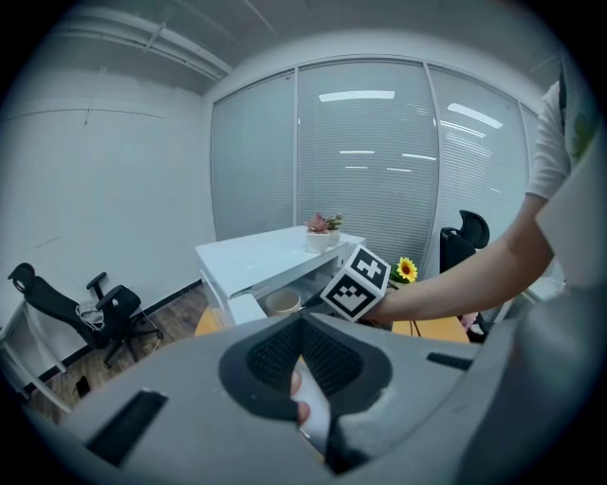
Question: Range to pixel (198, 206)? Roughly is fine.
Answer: 1453 millimetres

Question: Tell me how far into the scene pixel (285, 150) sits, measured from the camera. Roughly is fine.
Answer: 1072 millimetres

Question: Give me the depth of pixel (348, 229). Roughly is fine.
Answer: 1085 millimetres

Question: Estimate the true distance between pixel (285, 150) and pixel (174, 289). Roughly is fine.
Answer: 1981 millimetres

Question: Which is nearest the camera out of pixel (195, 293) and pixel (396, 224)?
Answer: Pixel (396, 224)

